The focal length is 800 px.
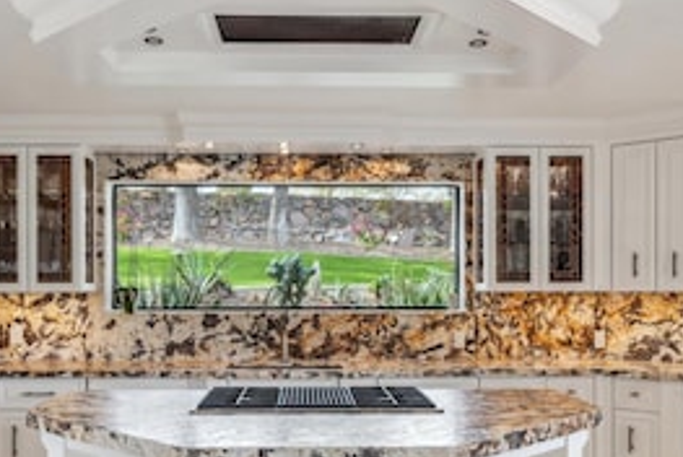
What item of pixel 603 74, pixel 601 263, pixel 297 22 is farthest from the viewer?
pixel 601 263

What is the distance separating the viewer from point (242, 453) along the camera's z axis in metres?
2.14

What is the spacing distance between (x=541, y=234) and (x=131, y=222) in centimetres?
273

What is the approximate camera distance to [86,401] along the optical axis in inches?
118

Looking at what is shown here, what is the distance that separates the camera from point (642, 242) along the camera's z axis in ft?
16.6

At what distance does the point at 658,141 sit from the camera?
5033mm

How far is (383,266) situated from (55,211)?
2182 millimetres

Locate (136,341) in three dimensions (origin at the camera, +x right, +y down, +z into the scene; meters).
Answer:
(-1.40, 0.78, 5.35)

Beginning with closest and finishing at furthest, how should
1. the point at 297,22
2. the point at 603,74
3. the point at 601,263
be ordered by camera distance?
the point at 297,22, the point at 603,74, the point at 601,263

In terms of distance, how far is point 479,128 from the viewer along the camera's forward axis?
17.2ft

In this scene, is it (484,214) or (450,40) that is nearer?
(450,40)

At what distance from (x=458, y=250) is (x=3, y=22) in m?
3.22

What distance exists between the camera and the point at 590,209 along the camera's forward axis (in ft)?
17.1

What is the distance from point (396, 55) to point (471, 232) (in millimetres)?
2230

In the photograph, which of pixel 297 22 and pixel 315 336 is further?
pixel 315 336

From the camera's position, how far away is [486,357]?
5.41m

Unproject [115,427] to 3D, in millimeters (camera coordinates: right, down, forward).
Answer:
(-710, 628, 2435)

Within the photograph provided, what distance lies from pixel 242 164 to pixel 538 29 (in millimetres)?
2835

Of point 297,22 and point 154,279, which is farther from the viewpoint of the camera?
point 154,279

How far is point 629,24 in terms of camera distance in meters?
3.44

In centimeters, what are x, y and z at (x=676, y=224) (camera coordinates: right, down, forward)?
(205, -1, 494)

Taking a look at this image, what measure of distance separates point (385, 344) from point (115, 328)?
6.08 feet

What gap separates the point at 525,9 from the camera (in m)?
2.78
